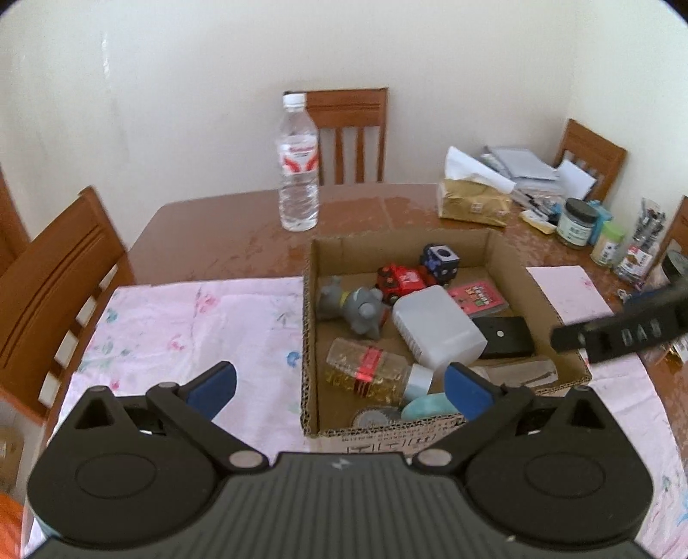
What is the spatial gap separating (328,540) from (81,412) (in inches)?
2.99

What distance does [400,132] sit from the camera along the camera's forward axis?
46.45 inches

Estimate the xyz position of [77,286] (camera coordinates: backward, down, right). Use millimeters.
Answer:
(-411, -4, -451)

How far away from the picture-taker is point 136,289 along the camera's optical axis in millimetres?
416

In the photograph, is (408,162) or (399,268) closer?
(399,268)

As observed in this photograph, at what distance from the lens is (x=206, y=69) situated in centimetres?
91.1

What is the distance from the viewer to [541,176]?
1015mm

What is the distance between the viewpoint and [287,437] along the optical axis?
26.9 cm

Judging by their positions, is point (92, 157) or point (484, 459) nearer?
point (484, 459)

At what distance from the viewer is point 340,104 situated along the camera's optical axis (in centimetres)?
105.0

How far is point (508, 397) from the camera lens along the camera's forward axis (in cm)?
8.4

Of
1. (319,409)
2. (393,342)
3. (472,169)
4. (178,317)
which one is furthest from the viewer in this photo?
(472,169)

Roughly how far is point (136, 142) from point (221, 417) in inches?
51.24

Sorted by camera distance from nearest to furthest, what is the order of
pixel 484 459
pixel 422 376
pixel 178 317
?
1. pixel 484 459
2. pixel 422 376
3. pixel 178 317

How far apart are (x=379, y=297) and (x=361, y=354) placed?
8.8cm

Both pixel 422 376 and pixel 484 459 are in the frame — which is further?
pixel 422 376

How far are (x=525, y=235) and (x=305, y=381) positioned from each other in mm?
497

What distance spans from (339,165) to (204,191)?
0.59 m

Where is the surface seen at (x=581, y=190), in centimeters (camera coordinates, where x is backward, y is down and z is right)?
(-101.2, -41.0, 100.4)

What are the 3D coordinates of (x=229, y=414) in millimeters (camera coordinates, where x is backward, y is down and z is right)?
(-283, 122, -108)

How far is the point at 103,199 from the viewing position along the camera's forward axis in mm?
1177

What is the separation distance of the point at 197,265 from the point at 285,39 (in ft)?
3.15

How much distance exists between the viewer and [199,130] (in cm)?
107.0
